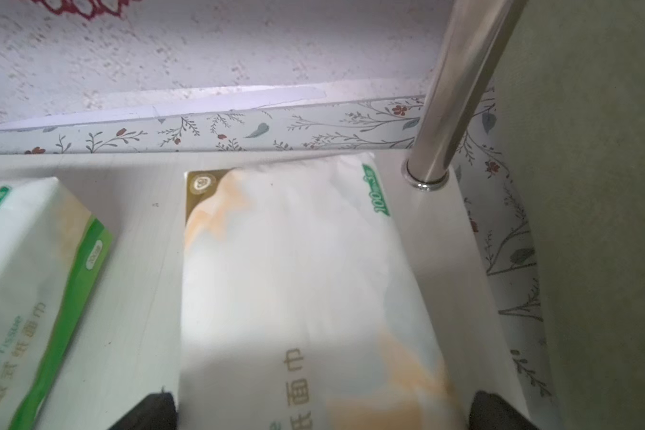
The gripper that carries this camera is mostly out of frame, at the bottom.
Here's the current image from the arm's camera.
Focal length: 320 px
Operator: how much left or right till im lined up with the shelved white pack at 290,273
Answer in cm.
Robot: 1.2 centimetres to the left
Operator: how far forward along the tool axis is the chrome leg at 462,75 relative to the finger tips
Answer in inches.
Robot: 4.2 inches
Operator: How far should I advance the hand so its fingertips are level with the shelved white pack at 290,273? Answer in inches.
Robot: 1.2 inches
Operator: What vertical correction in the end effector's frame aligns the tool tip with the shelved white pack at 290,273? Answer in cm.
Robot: 2.7 centimetres up
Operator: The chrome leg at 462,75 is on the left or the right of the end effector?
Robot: right
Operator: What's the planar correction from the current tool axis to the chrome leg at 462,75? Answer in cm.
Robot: 6.6 centimetres to the right / 8.2 centimetres up
